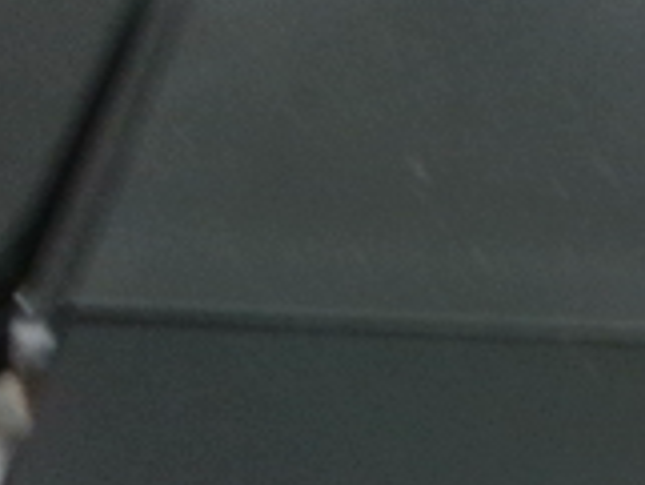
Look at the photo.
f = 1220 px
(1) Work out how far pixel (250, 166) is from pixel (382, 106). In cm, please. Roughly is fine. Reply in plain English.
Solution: My estimate is 3 cm.
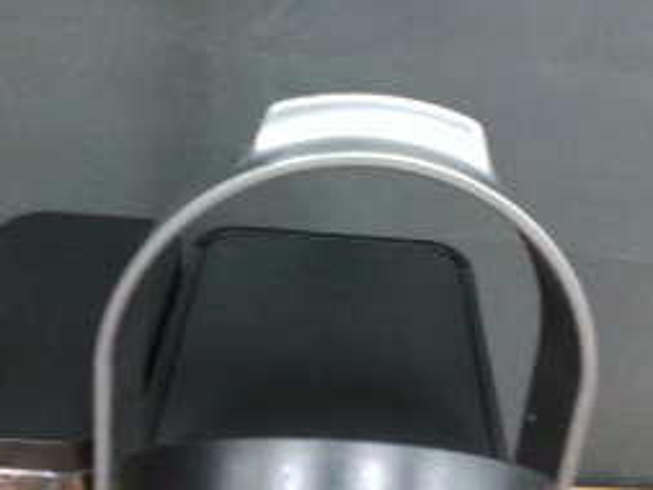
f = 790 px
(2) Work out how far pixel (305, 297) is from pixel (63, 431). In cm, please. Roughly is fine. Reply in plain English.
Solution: My estimate is 10 cm.
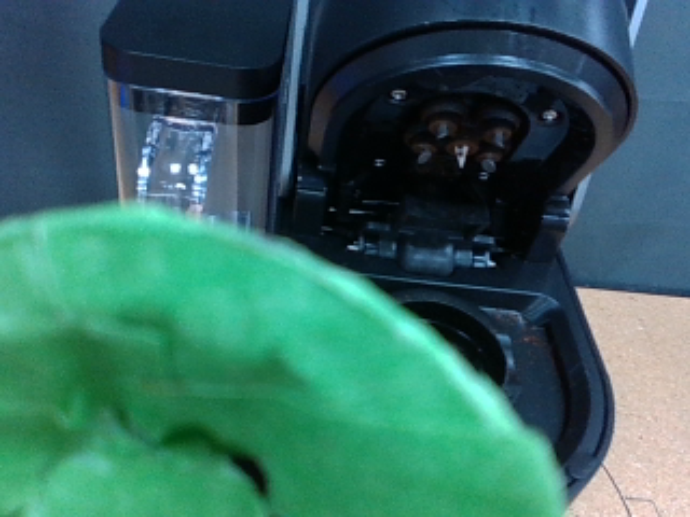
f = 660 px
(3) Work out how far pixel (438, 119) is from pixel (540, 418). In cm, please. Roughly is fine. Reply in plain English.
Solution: My estimate is 10 cm.
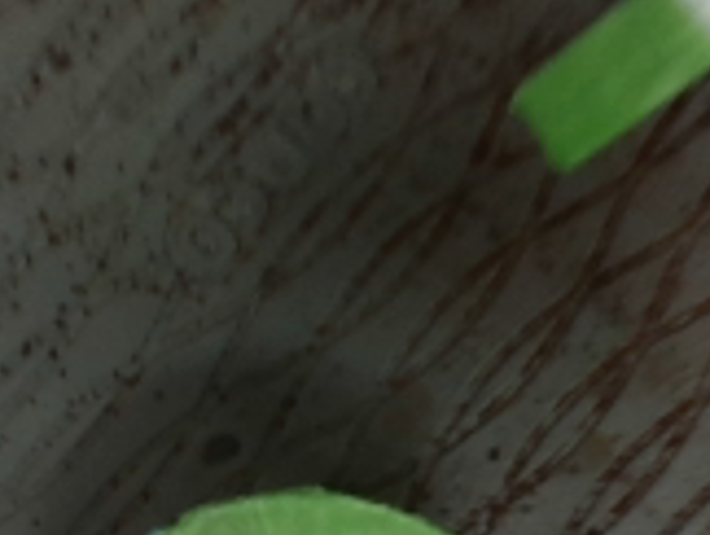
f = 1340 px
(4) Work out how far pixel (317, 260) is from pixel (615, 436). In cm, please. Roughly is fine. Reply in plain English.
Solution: My estimate is 4 cm.
